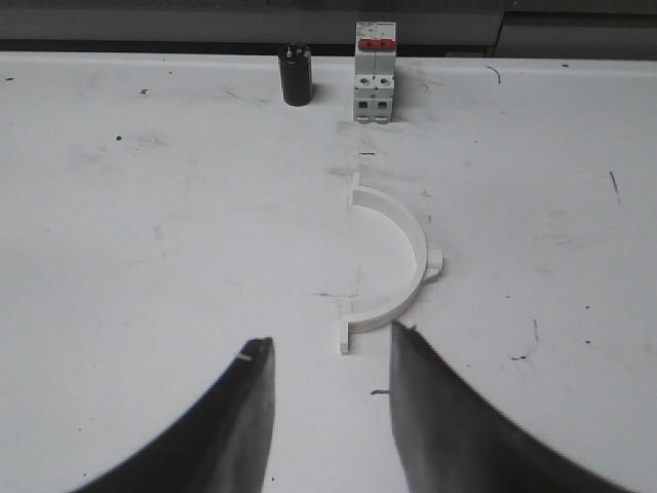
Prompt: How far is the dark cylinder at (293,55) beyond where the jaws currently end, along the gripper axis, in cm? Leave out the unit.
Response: 38.5

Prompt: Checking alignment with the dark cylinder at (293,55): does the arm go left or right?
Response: left

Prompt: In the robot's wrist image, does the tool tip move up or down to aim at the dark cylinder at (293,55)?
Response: up

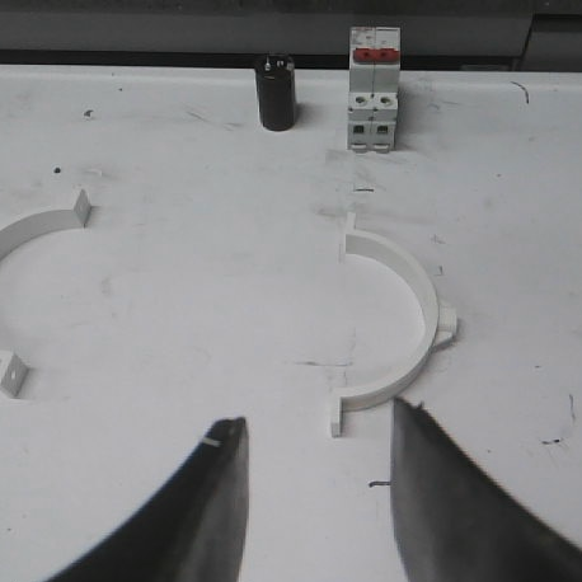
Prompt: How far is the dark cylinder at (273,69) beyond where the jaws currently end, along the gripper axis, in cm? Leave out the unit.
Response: 38.6

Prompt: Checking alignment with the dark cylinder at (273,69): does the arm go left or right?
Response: left

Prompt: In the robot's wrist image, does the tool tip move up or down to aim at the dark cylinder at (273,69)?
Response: up

